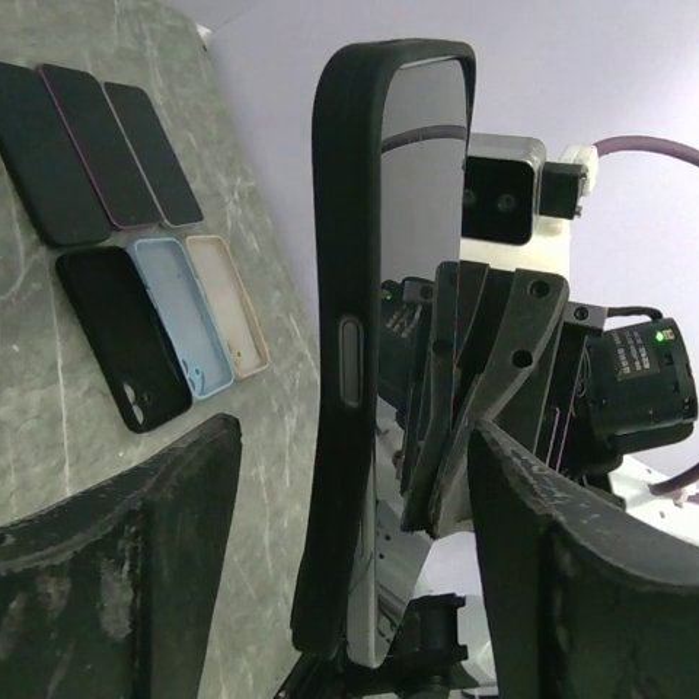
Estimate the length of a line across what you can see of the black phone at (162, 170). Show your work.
Actual size: about 14.6 cm
Endpoints: (123, 84), (186, 223)
Size in pixels = sqrt((186 - 123)^2 + (223 - 84)^2) = 153 px
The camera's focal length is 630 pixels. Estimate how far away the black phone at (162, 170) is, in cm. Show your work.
Distance = focal length * actual size / size in pixels = 630 * 14.6 / 153 = 60.1 cm
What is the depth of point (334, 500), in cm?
13.7
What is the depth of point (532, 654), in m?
0.088
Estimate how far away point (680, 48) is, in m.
0.704
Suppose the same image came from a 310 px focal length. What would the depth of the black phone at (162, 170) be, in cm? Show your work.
Distance = focal length * actual size / size in pixels = 310 * 14.6 / 153 = 29.6 cm
